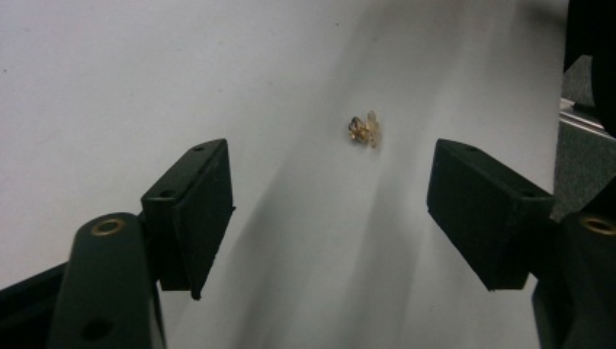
> So how much further back is the surface at <175, 48> than the surface at <308, 258>, then in centimeters?
4.4
> How far from the camera would you say the surface at <436, 37> is in centimeters?
16.4
> Let me check the distance from the surface at <388, 76> to the surface at <175, 48>. Give it in centimeters.
10.6
> In this picture, how far from the camera is the surface at <388, 76> in centimeters?
15.1
> Report the depth value at the surface at <436, 191>. Give it in centimeters.
9.6
> Which one is deeper in the image, the surface at <305, 199> or the surface at <539, 218>?
surface at <305, 199>
> how far is the surface at <436, 37> from the surface at <539, 218> in real life
Give it in centimeters.
12.8
